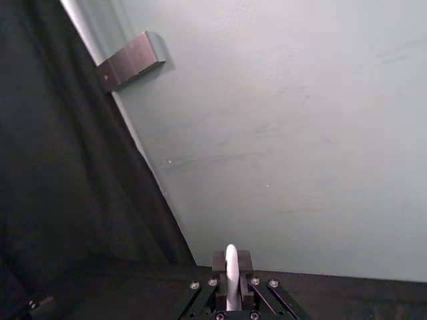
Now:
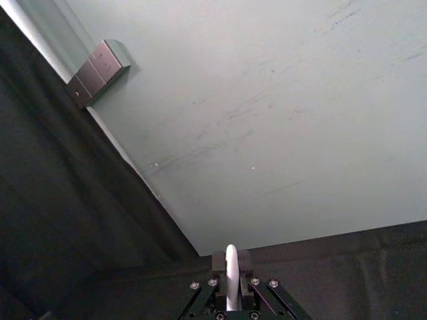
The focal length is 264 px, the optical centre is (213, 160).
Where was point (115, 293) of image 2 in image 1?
[110, 284]
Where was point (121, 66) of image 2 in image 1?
[156, 60]
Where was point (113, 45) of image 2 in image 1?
[153, 38]
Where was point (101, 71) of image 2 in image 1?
[134, 61]
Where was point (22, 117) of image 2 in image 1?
[48, 91]
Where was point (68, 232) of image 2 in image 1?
[70, 212]
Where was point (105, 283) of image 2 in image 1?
[100, 270]
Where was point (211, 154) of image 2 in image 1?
[227, 163]
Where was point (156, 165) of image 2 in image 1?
[169, 162]
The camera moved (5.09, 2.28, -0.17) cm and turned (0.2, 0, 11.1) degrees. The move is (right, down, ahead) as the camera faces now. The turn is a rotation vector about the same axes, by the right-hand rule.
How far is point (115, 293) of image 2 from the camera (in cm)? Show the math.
In image 1: (110, 284)
Lens distortion: small
Without the rotation = (110, 284) rotated by (-0.2, 0, -11.1) degrees = (136, 303)
Disparity in x = 136 - 115 = 21 px
Pixels from centre = 136 - 213 = -77 px
Depth = (focal length * move right - pixels from centre * move ahead) / disparity = (264 * 5.09 - (-77) * (-0.17)) / 21 = (1343.76 - 13.09) / 21 = 1330.67 / 21 = 63.4 cm
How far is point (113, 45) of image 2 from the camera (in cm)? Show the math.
In image 1: (153, 38)
Lens distortion: small
Without the rotation = (153, 38) rotated by (-0.2, 0, -11.1) degrees = (131, 53)
Disparity in x = 131 - 113 = 18 px
Pixels from centre = 131 - 213 = -82 px
Depth = (focal length * move right - pixels from centre * move ahead) / disparity = (264 * 5.09 - (-82) * (-0.17)) / 18 = (1343.76 - 13.94) / 18 = 1329.82 / 18 = 73.9 cm
